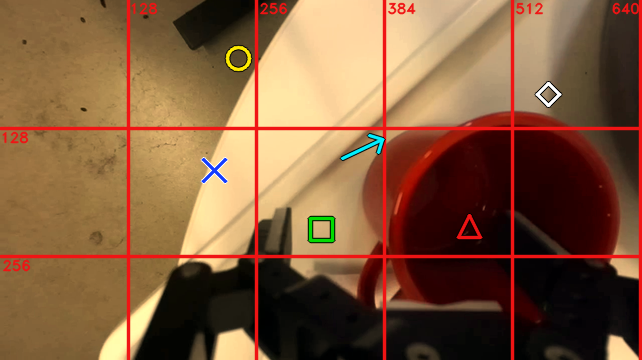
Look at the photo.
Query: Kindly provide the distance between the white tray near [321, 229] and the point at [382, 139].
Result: Just about 6.6 cm.
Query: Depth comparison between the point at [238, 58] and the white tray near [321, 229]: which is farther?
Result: It's the point at [238, 58].
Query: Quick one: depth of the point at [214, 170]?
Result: Estimated at 22.0 cm.
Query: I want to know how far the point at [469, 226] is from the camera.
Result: Close to 21.9 cm.
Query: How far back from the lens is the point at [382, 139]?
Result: The camera is 21.8 cm from the point at [382, 139].
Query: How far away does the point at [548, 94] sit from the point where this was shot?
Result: It's about 22.2 cm away.
